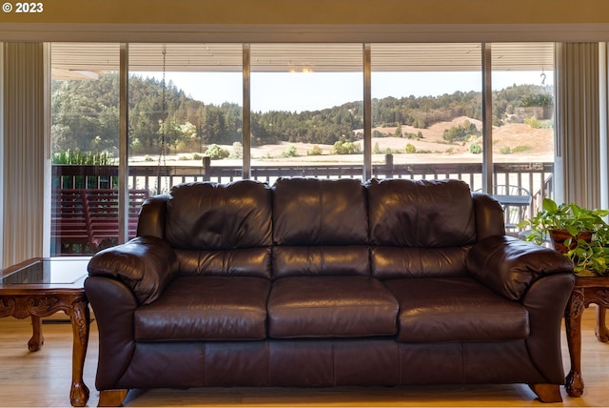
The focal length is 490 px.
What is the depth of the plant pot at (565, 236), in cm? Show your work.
Edges: (549, 235), (591, 237)
Physical size ≈ 23.9 cm
Apparent size = √((591 − 549)² + (237 − 235)²) = 42 px
Distance from the camera = focal length × physical size ÷ apparent size = 490 × 23.9 ÷ 42 = 278.8 cm
